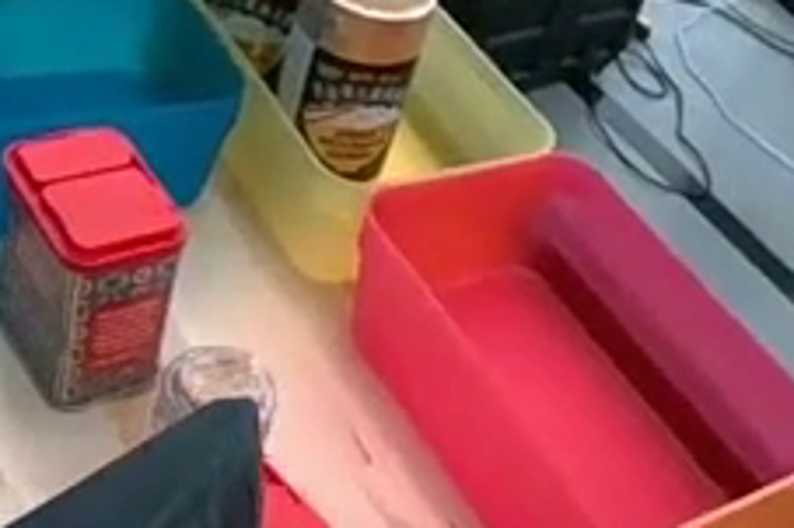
Operator: Would a person facing the camera need to reach to their right to get the red lid at 113,218?
Robot: yes
Operator: To move the red lid at 113,218 away from the middle of the image, do I slide it right or left?
Robot: left
